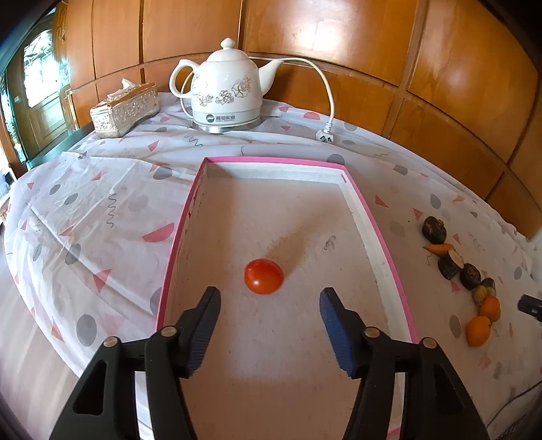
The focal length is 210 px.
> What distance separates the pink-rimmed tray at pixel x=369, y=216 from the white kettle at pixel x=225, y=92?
The direct distance between the pink-rimmed tray at pixel x=369, y=216 and the white kettle at pixel x=225, y=92 works out to 317 millimeters.
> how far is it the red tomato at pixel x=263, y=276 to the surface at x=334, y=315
The Euclidean distance from the red tomato at pixel x=263, y=276 to the surface at x=334, y=315 measures 76 millimeters.
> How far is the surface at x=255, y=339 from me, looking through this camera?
In camera coordinates, the surface at x=255, y=339 has a depth of 144 millimeters.
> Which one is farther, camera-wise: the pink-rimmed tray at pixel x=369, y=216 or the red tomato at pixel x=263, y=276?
Between the pink-rimmed tray at pixel x=369, y=216 and the red tomato at pixel x=263, y=276, the more distant from the lens is the pink-rimmed tray.
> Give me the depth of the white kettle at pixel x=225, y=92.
The white kettle at pixel x=225, y=92 has a depth from the camera of 303 millimeters.
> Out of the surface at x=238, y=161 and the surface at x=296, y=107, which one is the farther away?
Of the surface at x=238, y=161 and the surface at x=296, y=107, the more distant from the viewpoint is the surface at x=296, y=107.
